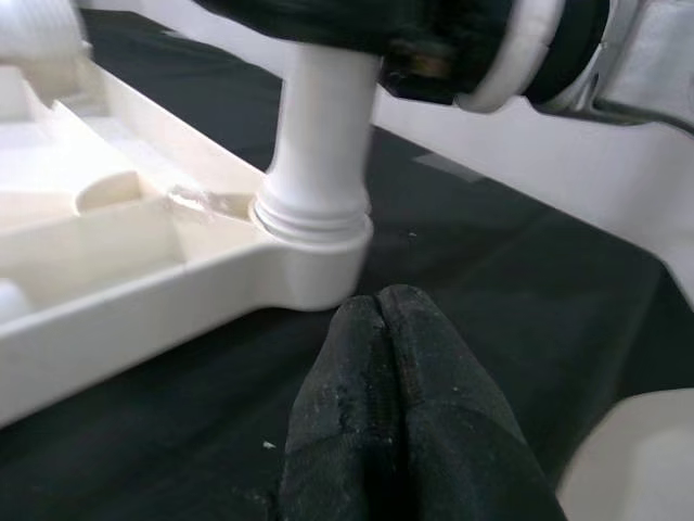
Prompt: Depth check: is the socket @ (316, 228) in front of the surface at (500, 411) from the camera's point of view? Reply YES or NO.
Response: NO.

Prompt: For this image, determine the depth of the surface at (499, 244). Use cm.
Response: 30.7 cm.

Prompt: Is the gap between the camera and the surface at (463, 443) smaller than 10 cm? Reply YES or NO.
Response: YES.

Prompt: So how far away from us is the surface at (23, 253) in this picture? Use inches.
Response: 6.8 in.

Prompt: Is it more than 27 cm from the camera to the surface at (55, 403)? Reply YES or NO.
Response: NO.

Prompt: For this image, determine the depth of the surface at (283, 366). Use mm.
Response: 187 mm.

